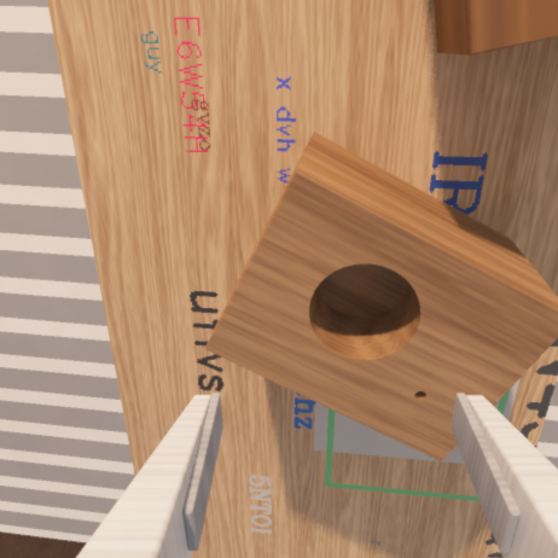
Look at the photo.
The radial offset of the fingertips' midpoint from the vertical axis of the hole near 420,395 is 3.8 cm.
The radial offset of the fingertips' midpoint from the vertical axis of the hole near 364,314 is 1.2 cm.
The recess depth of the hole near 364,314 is 3.0 cm.
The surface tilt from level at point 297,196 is 0°.
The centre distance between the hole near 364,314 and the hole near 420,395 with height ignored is 4.0 cm.
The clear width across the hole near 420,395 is 0.4 cm.
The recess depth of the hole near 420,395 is 0.5 cm.
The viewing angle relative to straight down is 27°.
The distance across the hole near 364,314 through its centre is 3.7 cm.
